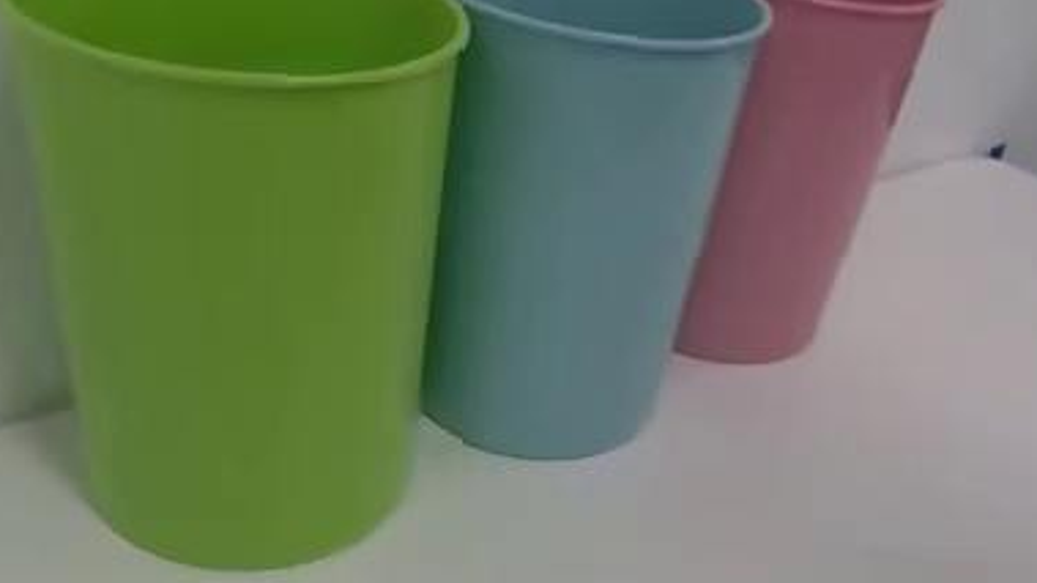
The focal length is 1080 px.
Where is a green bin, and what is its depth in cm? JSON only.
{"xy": [239, 198], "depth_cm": 35.8}
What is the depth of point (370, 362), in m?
0.43
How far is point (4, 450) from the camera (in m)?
0.50
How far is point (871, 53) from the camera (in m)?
0.56
